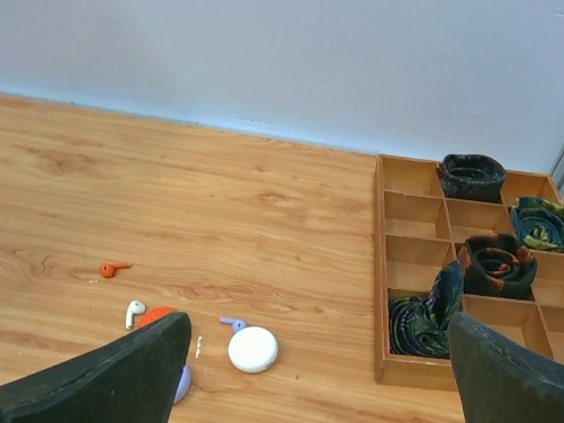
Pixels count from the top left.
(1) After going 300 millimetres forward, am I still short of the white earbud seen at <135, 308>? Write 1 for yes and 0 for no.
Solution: 0
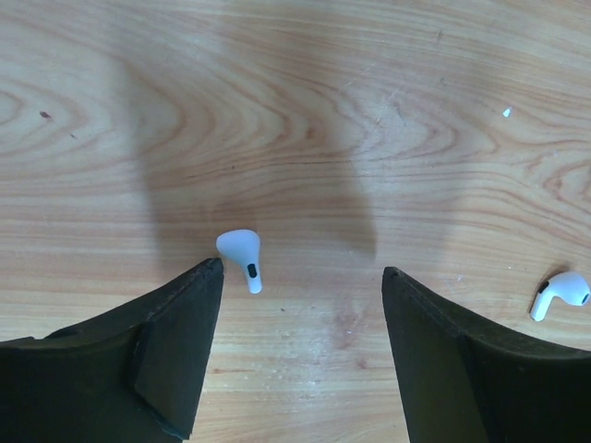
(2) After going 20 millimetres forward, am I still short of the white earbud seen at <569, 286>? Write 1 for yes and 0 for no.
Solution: 0
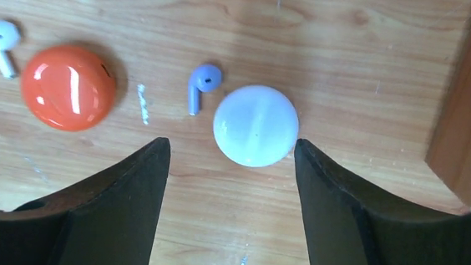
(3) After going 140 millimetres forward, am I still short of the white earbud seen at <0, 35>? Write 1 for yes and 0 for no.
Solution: 0
